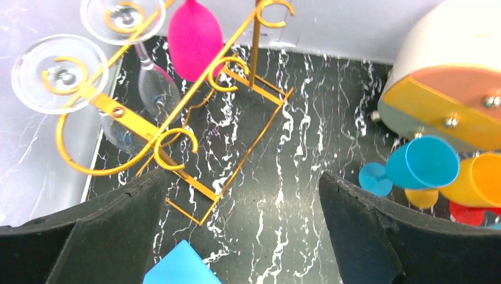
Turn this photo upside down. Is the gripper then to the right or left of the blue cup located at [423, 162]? Right
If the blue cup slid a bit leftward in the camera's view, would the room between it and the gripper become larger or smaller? Smaller
